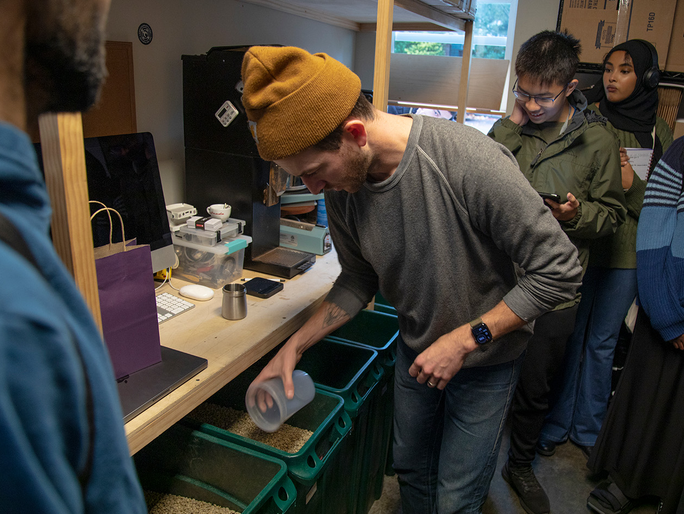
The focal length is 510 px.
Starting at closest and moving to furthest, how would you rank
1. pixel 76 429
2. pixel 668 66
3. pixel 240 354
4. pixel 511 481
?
pixel 76 429
pixel 240 354
pixel 511 481
pixel 668 66

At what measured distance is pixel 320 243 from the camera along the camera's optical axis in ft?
6.84

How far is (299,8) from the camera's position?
2360mm

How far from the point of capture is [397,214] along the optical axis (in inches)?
45.1

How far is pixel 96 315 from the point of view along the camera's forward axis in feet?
3.01

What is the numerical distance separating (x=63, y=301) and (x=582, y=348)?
2.33 m

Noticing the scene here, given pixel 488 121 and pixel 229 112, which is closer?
pixel 229 112

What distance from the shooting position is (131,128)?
5.80ft

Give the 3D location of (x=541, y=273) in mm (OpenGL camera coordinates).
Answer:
(428, -36, -1084)

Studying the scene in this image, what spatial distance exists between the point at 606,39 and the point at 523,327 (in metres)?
1.92

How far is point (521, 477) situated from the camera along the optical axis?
2027 mm

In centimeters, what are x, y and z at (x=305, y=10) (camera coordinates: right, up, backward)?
(-17, 115, -241)

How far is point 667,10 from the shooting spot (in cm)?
235

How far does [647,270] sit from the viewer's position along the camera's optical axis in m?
1.82

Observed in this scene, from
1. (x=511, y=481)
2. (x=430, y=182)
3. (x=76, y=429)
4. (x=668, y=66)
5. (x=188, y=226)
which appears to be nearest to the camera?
(x=76, y=429)

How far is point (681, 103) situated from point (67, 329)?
312cm

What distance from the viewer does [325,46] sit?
2.72 m

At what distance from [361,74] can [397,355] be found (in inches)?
83.5

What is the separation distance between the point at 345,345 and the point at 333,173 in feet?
2.99

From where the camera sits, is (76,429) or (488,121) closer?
(76,429)

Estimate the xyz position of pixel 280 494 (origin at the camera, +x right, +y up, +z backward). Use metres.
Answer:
(-0.14, -0.56, -1.22)

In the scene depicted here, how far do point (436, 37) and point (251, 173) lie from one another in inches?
88.6

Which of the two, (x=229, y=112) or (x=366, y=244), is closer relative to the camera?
(x=366, y=244)
